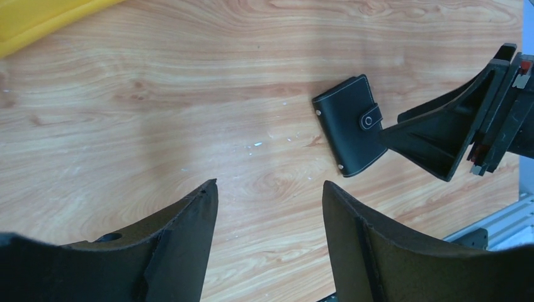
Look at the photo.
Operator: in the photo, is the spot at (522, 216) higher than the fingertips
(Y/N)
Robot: N.
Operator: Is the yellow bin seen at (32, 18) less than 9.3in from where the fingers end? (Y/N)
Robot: Y.
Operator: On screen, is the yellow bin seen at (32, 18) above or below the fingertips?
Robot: Above.
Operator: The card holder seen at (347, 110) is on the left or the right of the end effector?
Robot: Right.
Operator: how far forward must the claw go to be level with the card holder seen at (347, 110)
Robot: 6.2in.
